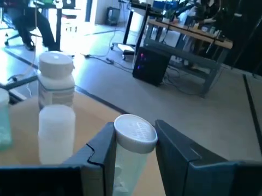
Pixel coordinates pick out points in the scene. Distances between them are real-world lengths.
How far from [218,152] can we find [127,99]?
1.132 metres

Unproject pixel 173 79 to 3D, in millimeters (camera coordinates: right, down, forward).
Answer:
(735, -321, 3155)

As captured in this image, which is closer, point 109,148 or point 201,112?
point 109,148

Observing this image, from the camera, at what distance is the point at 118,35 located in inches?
191.05

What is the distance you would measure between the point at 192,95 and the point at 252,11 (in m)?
2.770

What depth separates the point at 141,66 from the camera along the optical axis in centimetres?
275.3

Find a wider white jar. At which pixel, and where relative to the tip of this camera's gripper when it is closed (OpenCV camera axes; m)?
(56, 77), offset (-0.090, -0.043, 0.090)

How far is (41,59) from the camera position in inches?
7.60

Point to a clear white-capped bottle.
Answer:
[128,150]

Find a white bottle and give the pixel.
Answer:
(56, 133)

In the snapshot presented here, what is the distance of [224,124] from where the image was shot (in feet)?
7.538

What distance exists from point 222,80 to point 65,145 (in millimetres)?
4097

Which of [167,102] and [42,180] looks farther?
[167,102]

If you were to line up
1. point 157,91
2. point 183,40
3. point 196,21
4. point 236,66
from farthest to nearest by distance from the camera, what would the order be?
point 236,66 → point 183,40 → point 196,21 → point 157,91

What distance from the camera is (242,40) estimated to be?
429.8cm

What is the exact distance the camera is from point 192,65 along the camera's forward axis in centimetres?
317.3

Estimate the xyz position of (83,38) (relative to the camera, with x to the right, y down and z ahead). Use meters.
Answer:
(-1.064, -1.343, 3.891)

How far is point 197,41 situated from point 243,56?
2.008 metres

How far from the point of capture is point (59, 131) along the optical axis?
15.3cm

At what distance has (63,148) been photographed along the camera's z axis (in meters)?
0.164
